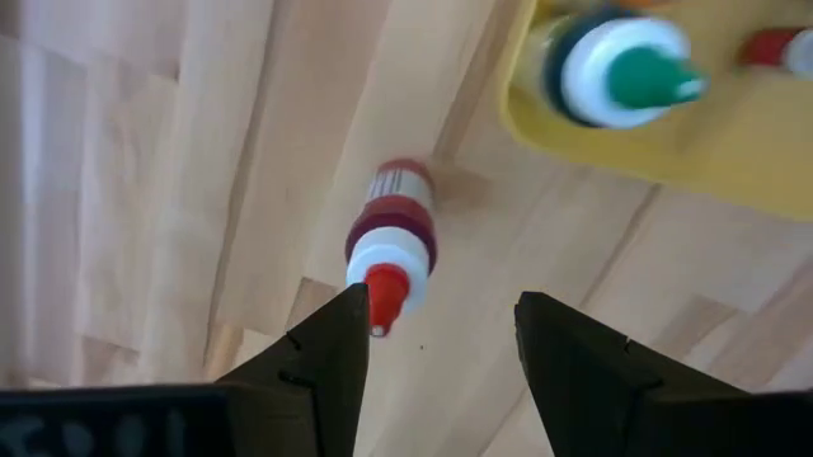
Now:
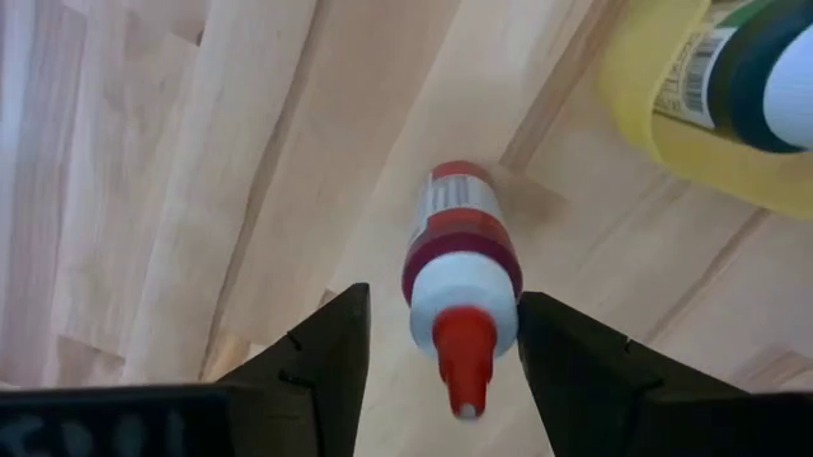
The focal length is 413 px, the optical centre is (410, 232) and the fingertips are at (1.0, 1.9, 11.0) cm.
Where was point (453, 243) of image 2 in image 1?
[382, 220]
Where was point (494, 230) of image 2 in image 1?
[416, 211]
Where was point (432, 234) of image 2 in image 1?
[367, 214]
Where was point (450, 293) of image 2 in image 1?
[376, 256]
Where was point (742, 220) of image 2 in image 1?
[644, 192]
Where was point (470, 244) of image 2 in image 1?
[394, 221]
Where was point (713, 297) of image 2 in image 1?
[630, 262]
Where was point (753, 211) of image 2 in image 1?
[652, 185]
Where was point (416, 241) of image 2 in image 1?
[356, 221]
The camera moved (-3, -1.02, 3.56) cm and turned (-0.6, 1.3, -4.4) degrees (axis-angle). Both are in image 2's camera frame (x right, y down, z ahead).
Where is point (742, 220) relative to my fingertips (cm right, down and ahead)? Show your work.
In image 1: (644, 192)
Lens distortion: small
Corrected for the turn = (644, 192) rotated by (0.6, -1.3, 4.4) degrees = (634, 206)
Parallax in x = 634 - 742 = -108 px
Pixels from centre = 634 - 410 = 224 px
Depth = (focal length * move right - pixels from centre * move ahead) / parallax = (413 * (-3) - 224 * 3.56) / (-108) = (-1239 - 797.44) / (-108) = -2036.44 / (-108) = 18.9 cm
Right of the camera: about 15.5 cm
Down from the camera: about -0.6 cm
From the fingertips = (right, down, depth) - fingertips = (15.5, -0.6, 18.9) - (1.0, 1.9, 11.0) = (14.5, -2.5, 7.9) cm
Would closing now pinch that exact spot? no
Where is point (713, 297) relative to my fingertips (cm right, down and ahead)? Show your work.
In image 1: (630, 262)
Lens distortion: small
Corrected for the turn = (630, 262) rotated by (0.6, -1.3, 4.4) degrees = (615, 274)
Parallax in x = 615 - 713 = -98 px
Pixels from centre = 615 - 410 = 205 px
Depth = (focal length * move right - pixels from centre * move ahead) / parallax = (413 * (-3) - 205 * 3.56) / (-98) = (-1239 - 729.8) / (-98) = -1968.8 / (-98) = 20.1 cm
Right of the camera: about 15.0 cm
Down from the camera: about 3.2 cm
From the fingertips = (right, down, depth) - fingertips = (15.0, 3.2, 20.1) - (1.0, 1.9, 11.0) = (14.0, 1.3, 9.1) cm
Would closing now pinch that exact spot? no
